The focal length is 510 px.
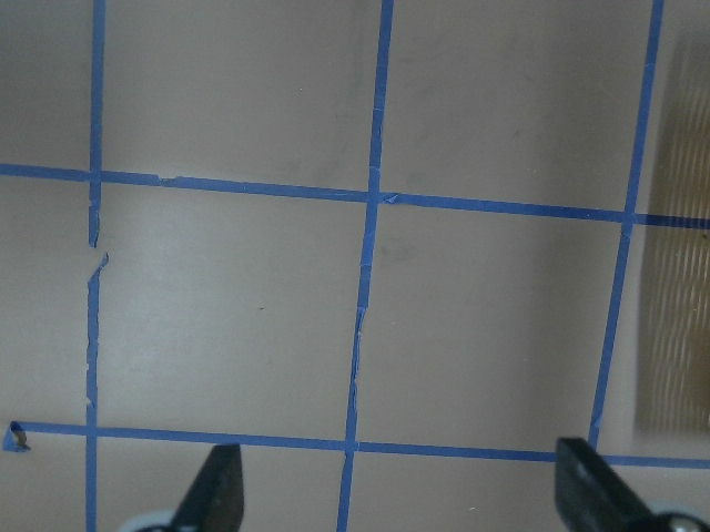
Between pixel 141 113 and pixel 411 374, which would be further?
pixel 411 374

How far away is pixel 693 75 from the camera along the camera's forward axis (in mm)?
458

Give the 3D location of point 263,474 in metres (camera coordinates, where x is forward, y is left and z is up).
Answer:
(0.499, 0.096, -0.207)

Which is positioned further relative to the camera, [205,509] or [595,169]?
[595,169]

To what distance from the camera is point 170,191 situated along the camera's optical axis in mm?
455

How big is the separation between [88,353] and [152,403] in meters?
0.075

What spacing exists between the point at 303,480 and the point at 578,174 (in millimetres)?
390

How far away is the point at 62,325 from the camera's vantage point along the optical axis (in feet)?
1.537

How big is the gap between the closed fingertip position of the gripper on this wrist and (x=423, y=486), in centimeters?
38.6

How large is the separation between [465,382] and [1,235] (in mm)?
444

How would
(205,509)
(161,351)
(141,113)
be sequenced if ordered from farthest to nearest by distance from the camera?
(161,351), (141,113), (205,509)

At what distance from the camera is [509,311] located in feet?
1.589

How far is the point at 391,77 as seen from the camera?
0.449m

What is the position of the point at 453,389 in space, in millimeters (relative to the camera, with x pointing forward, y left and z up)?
(493, -88, -122)

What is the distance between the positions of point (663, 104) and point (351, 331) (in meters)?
0.351

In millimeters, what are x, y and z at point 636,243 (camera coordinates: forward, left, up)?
(479, -257, 18)

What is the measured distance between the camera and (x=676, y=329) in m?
0.492

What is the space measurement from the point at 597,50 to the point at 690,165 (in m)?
0.137

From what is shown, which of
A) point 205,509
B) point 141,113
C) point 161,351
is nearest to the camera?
point 205,509

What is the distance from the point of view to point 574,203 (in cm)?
47.1

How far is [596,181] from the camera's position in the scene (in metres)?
0.469

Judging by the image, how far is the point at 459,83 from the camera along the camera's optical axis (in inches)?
17.78

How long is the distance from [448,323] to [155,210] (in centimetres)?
28.6

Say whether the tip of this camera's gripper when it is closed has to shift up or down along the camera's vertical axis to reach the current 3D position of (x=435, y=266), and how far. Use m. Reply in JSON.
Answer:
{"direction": "up", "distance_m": 0.056}

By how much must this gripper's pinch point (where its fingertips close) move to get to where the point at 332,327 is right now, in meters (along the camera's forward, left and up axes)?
(0.320, 0.038, -0.001)

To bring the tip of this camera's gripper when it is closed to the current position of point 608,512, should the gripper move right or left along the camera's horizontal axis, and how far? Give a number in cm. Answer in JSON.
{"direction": "right", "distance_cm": 4.4}
